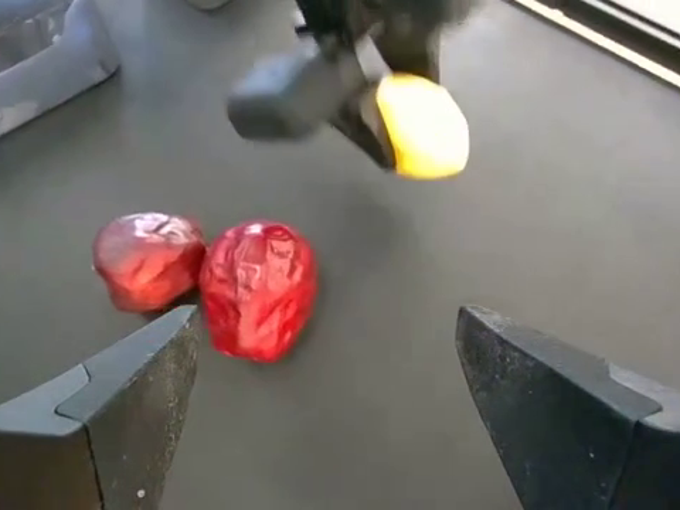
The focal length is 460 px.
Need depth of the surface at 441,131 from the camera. 29.3cm
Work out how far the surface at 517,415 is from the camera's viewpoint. 8.7cm
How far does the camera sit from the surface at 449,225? 35.3cm
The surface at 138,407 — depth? 7.1cm
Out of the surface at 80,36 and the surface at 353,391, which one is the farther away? The surface at 80,36
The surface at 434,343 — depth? 32.0cm
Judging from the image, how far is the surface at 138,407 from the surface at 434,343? 27.0cm
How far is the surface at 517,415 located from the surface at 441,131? 23.4cm
